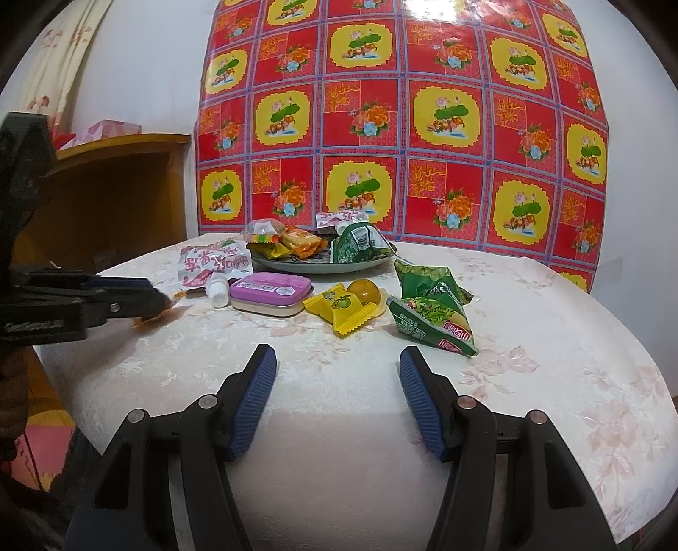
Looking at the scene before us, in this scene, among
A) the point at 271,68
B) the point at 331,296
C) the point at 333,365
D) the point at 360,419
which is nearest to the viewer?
the point at 360,419

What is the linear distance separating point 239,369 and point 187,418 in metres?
0.058

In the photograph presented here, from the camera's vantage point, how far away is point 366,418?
96 millimetres

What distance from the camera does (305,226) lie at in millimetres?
474

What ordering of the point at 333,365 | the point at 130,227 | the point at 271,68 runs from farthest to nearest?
the point at 130,227, the point at 271,68, the point at 333,365

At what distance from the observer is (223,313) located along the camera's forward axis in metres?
0.176

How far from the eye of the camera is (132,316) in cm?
12.7

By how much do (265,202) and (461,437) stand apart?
1.622 ft

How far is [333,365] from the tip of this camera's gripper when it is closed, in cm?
0.7

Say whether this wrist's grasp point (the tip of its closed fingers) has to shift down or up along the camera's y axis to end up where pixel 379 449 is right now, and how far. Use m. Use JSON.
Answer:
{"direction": "down", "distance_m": 0.024}

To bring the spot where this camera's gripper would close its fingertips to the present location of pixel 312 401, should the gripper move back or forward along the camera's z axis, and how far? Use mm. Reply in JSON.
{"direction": "back", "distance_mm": 24}

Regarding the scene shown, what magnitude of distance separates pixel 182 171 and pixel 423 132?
52.2 cm

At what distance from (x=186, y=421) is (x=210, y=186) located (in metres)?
0.553

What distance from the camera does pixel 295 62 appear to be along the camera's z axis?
35.6 cm

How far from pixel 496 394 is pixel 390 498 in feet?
0.244

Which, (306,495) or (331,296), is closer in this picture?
(306,495)

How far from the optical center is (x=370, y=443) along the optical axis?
0.084 meters

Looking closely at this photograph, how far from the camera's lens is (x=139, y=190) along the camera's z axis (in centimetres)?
49.4

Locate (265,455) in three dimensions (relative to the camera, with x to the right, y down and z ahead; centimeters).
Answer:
(-2.7, 6.2, 7.6)

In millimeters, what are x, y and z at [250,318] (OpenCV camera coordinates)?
(-61, 24, 171)

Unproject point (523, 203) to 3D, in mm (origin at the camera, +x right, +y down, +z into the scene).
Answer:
(316, -140, 352)

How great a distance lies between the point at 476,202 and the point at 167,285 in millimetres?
455

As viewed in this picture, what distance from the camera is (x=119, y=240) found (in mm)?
573

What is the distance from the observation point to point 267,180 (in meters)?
0.459

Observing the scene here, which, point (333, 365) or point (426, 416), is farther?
point (333, 365)

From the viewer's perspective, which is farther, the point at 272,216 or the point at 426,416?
the point at 272,216

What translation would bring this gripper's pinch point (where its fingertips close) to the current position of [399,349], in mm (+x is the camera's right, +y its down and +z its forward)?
(33, 1, 13)
